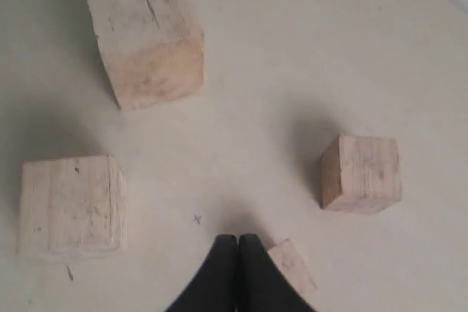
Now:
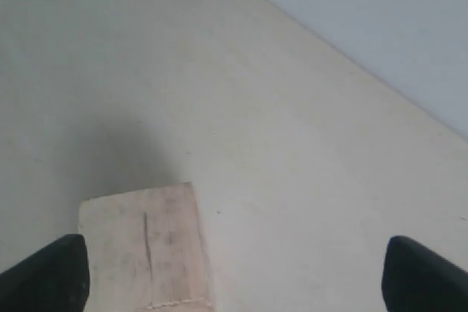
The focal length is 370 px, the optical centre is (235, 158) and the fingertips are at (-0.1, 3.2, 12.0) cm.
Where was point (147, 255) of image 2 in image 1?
[150, 10]
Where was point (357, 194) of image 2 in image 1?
out of view
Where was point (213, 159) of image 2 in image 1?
out of view
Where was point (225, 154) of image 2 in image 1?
out of view
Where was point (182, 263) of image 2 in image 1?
[179, 14]
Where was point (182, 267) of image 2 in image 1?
[181, 17]
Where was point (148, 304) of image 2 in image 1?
[160, 40]
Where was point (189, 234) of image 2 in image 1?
out of view
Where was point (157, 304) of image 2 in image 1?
[166, 40]
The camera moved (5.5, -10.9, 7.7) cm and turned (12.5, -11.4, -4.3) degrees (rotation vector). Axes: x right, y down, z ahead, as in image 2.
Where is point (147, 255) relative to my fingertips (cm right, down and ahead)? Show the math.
In image 1: (150, 10)
Lens distortion: small
With the camera's turn undone = (150, 10) rotated by (-12.5, 11.4, 4.3) degrees = (235, 97)
Disparity in y = 97 - 255 = -158 px
Pixels from centre = 97 - 158 = -61 px
Depth = (focal length * move down - pixels from centre * move ahead) / disparity = (370 * (-10.9) - (-61) * 7.7) / (-158) = (-4033 - (-469.7)) / (-158) = -3563.3 / (-158) = 22.6 cm
Right of the camera = (x - centre x) * depth / focal length = (147 - 235) * 22.6 / 370 = -5.4 cm
Down from the camera = (y - centre y) * depth / focal length = (255 - 158) * 22.6 / 370 = 5.9 cm
Offset = (right, down, depth) - fingertips = (-5.4, 5.9, 22.6) - (-0.1, 3.2, 12.0) = (-5.3, 2.7, 10.6) cm
Would closing now pinch that exact spot? no
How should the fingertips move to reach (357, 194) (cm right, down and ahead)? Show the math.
In image 1: out of view, so can't triangulate
Depth by eye ~ 33.1 cm
Right of the camera ~ 10.8 cm
Down from the camera ~ 3.1 cm
Offset = (right, down, depth) - fingertips = (10.8, 3.1, 33.1) - (-0.1, 3.2, 12.0) = (10.9, -0.1, 21.1) cm
Would closing now pinch that exact spot? no
